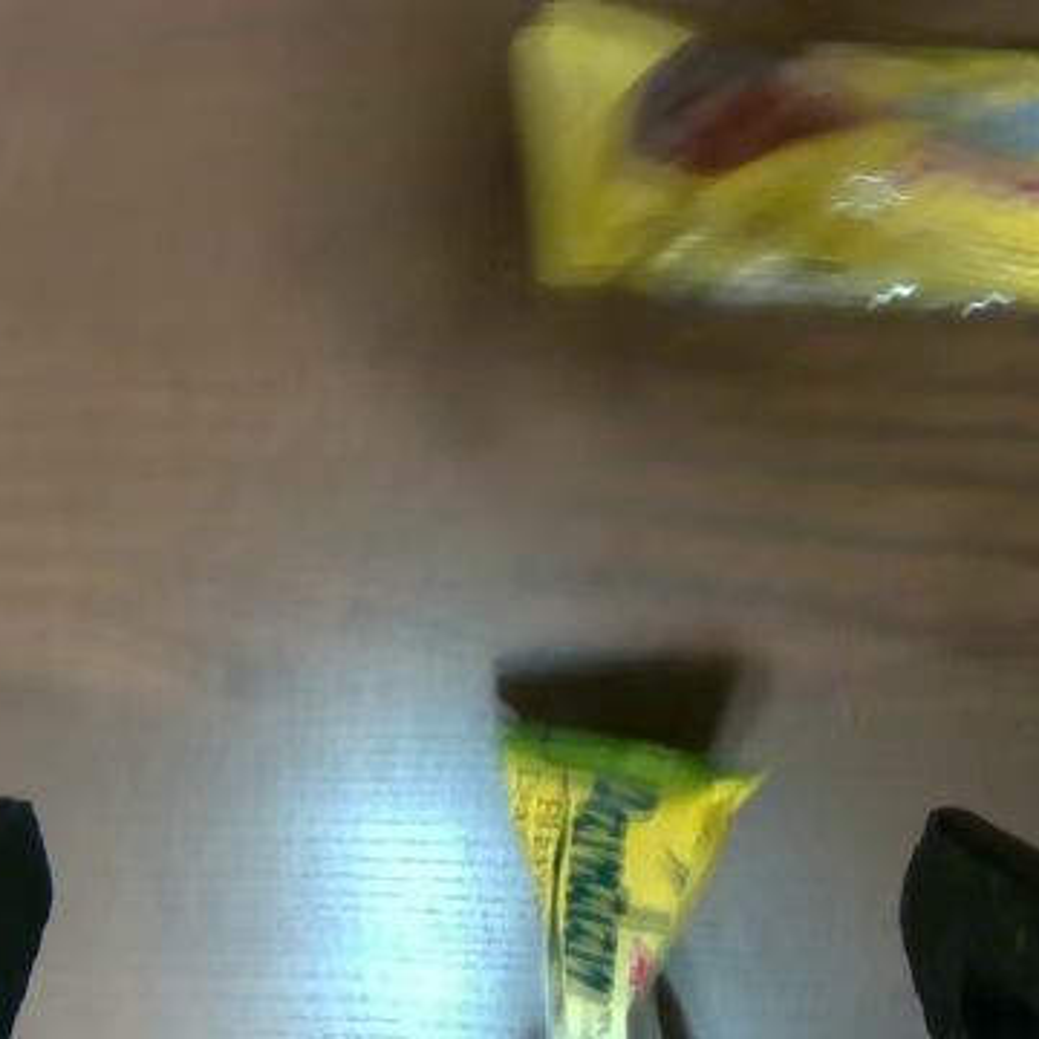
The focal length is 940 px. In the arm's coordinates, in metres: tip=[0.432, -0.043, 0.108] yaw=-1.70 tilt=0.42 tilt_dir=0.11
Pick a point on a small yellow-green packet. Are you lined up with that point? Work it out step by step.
Small yellow-green packet: at (624, 806)
Where the gripper would land: (517, 649)
Offset right in the image ≈ 0.022 m
Offset up in the image ≈ -0.025 m
Image right, in the arm's axes = (cos(yaw), sin(yaw)) = (cos(-1.70), sin(-1.70)) = (-0.129, -0.992)
Image up, in the arm's axes = (-sin(yaw), cos(yaw)) = (0.992, -0.129)
Move = offset right × image right + offset up × image up = 0.022 × (-0.129, -0.992) + (-0.025) × (0.992, -0.129) = (-0.028, -0.019) m
Target = tip + move = (0.432, -0.043) + (-0.028, -0.019) = (0.404, -0.062) m
Distance to move = √((-0.028)² + (-0.019)²) = 0.034 m
Lined up (within 0.02 m)? 0.034 ≥ 0.02, so no
